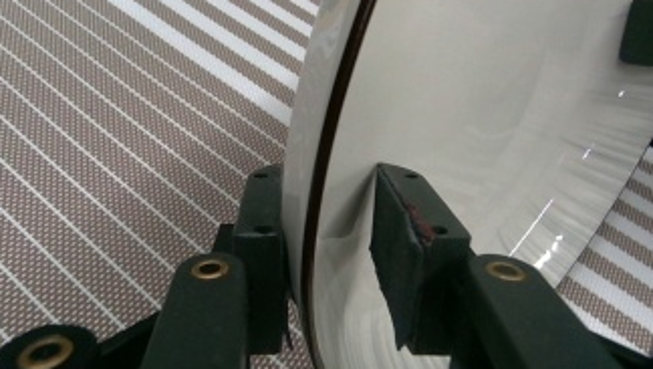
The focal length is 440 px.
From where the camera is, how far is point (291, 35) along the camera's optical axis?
0.26 metres

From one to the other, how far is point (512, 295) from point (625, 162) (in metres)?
0.17

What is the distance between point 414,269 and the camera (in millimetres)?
76

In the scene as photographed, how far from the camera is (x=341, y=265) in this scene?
9.9 centimetres

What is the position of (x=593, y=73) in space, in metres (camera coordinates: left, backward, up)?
(-0.101, -0.175, 0.042)

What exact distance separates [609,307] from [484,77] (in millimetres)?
129

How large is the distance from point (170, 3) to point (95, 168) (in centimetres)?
12.4

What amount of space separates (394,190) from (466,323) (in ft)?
0.10

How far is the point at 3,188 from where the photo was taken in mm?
156

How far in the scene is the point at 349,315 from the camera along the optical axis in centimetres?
10.2

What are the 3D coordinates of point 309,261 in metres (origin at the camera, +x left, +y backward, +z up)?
(0.003, -0.076, -0.013)

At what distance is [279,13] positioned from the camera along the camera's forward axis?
266 millimetres

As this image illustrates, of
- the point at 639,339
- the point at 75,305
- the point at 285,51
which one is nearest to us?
the point at 75,305

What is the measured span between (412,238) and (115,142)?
15.1cm

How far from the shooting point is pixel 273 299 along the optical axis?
0.08 metres

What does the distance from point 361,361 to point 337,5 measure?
0.270ft

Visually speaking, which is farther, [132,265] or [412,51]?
[132,265]

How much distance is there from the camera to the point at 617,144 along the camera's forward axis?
0.20 metres

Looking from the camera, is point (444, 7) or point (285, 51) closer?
point (444, 7)

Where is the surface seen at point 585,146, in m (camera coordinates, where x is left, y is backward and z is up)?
(-0.107, -0.191, 0.016)

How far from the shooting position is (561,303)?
0.212ft

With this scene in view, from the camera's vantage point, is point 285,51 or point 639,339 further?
point 285,51

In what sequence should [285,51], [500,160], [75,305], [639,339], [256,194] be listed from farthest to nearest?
[285,51], [639,339], [500,160], [75,305], [256,194]
